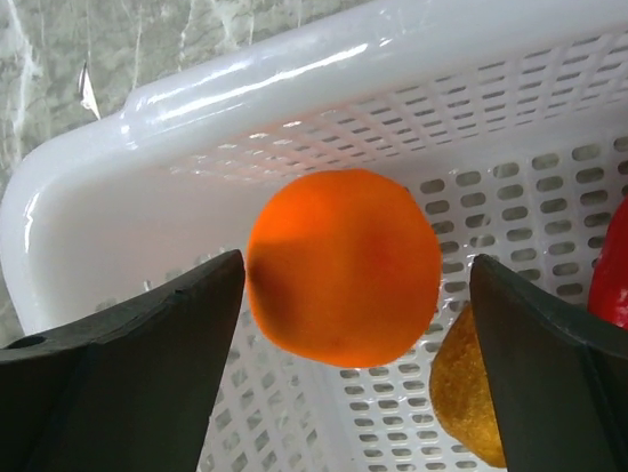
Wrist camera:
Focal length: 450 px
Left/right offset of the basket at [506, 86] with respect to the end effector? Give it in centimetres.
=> Right: 4.2 cm.
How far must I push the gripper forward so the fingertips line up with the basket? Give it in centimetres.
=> 2.1 cm.
